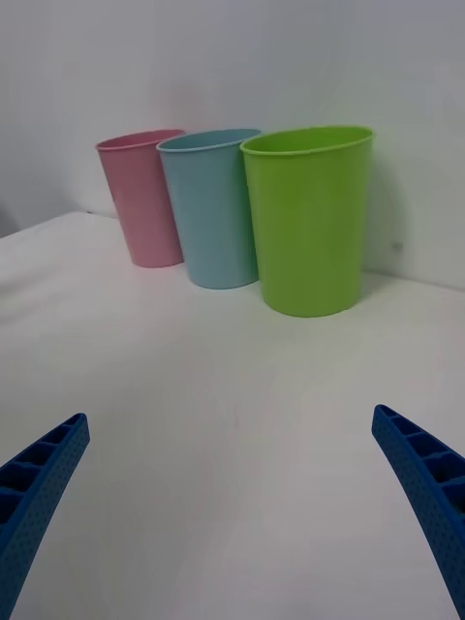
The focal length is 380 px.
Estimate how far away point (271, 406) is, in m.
0.405
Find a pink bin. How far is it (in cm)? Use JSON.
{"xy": [142, 199], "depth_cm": 65.8}
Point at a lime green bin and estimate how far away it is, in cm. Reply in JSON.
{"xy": [307, 221], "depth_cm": 45.9}
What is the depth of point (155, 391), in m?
0.446
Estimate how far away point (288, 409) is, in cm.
39.9
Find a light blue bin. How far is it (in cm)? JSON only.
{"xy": [212, 208], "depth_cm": 55.4}
